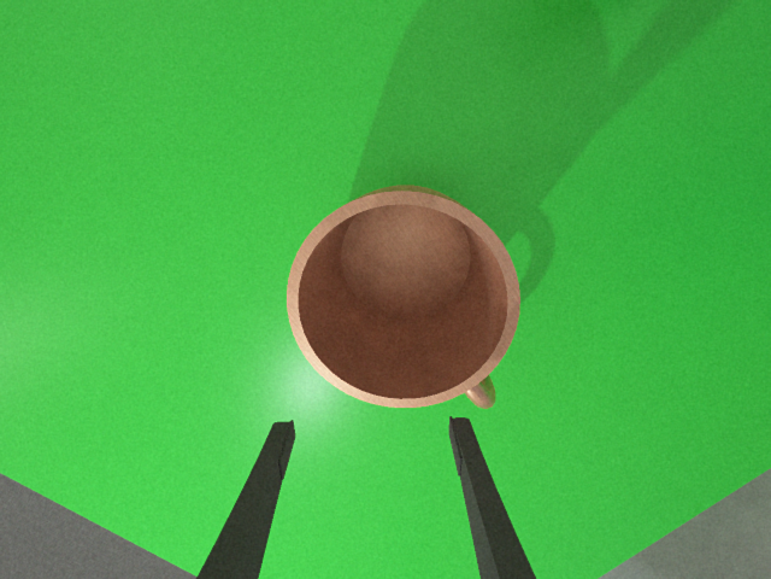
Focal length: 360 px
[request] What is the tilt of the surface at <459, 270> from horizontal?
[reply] 0°
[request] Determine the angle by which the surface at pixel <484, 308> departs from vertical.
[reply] 1°
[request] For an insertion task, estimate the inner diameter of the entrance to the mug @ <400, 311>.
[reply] 9cm
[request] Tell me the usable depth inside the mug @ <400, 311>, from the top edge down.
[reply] 8cm
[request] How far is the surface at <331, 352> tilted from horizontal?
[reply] 90°
